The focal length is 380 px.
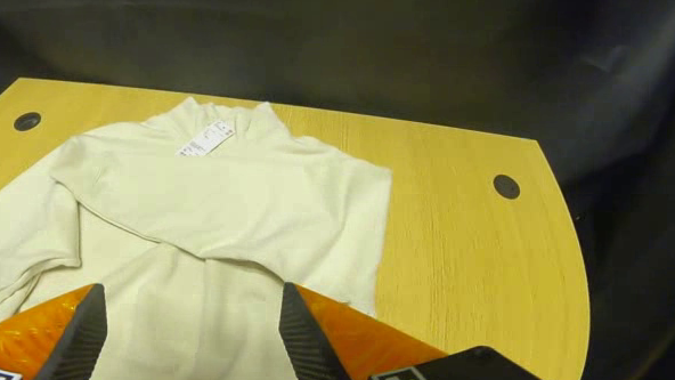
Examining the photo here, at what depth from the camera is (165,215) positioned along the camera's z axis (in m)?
0.43

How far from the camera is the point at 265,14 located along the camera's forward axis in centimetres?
50.8

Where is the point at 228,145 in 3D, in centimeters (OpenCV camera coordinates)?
(-16.6, -7.7, 53.7)

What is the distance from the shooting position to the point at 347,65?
0.59 meters

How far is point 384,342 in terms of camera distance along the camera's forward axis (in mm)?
115

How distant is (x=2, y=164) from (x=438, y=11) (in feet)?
2.54

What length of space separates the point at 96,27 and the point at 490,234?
776mm

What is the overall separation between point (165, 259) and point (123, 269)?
5.2 cm

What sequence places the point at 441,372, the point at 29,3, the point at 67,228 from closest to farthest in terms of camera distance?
the point at 441,372
the point at 67,228
the point at 29,3

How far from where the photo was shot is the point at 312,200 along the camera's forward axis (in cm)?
49.6

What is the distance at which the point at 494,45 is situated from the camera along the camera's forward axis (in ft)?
1.85

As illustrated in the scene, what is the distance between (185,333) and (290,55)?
1.630 ft

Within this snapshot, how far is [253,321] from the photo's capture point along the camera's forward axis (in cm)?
36.0

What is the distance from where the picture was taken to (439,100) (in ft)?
2.17

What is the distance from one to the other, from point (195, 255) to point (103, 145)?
26.8 cm

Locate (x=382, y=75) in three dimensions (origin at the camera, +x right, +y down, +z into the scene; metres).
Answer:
(0.089, -0.217, 0.615)

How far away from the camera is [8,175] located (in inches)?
15.62

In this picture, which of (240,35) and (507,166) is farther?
(507,166)

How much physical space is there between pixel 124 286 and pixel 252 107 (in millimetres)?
417

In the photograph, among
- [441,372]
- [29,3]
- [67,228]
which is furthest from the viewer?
[29,3]

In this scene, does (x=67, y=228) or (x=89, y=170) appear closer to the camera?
(x=67, y=228)

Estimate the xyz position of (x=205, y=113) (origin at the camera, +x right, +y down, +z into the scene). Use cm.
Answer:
(-21.9, -14.6, 57.4)

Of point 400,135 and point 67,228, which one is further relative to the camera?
point 400,135
